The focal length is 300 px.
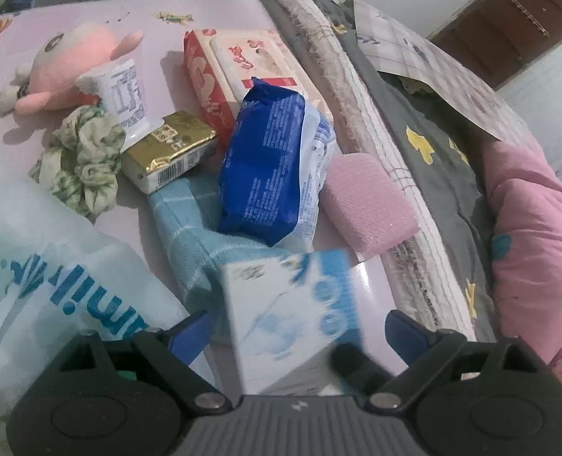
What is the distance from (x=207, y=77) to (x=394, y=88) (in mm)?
328

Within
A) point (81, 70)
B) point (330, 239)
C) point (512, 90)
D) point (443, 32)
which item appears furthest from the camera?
point (443, 32)

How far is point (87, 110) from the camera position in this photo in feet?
0.516

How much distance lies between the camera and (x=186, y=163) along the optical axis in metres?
0.219

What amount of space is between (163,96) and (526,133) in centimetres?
100.2

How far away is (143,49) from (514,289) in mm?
596

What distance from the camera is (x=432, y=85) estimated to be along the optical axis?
1.459 ft

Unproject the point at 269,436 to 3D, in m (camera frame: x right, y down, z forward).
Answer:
(-0.003, 0.041, 0.048)

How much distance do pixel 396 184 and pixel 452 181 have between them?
18.0 cm

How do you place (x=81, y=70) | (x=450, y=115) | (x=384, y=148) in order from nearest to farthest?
1. (x=81, y=70)
2. (x=384, y=148)
3. (x=450, y=115)

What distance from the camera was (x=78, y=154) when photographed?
0.507 feet

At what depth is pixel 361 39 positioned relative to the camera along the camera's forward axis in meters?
0.451

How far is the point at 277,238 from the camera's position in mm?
207

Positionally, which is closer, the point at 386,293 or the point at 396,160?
the point at 386,293

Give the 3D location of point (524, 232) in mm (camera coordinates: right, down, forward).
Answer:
(378, 0, 351)

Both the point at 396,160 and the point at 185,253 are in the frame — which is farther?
the point at 396,160

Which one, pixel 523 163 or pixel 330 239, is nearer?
pixel 330 239

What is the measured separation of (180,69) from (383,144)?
0.248 metres

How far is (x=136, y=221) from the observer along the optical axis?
8.01 inches

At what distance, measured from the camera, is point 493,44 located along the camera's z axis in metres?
1.609

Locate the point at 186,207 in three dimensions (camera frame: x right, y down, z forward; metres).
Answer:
(-0.067, -0.015, 0.204)

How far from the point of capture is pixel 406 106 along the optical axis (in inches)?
16.62

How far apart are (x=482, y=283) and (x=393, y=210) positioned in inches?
8.84
